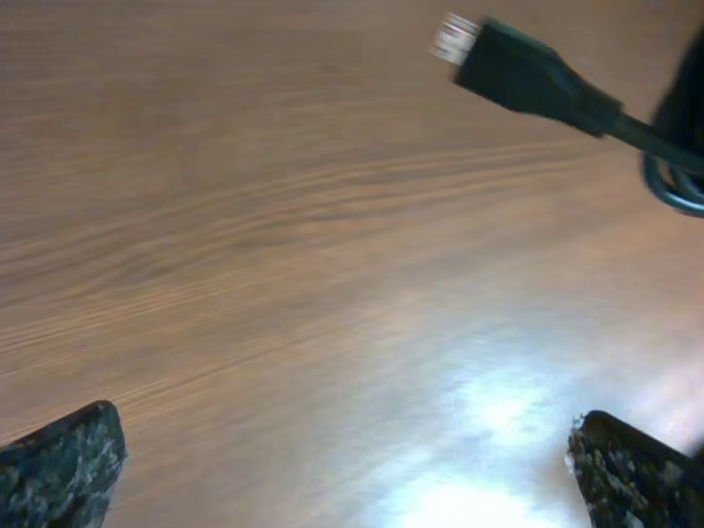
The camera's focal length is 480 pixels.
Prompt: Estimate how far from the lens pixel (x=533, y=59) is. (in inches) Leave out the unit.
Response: 4.4

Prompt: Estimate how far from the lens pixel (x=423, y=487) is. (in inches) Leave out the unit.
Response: 12.9

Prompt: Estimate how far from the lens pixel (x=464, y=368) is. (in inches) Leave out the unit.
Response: 14.0

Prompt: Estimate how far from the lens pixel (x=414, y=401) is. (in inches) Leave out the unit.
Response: 13.2

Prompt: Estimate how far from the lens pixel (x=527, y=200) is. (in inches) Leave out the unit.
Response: 16.1

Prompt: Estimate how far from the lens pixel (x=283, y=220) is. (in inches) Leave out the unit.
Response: 12.1

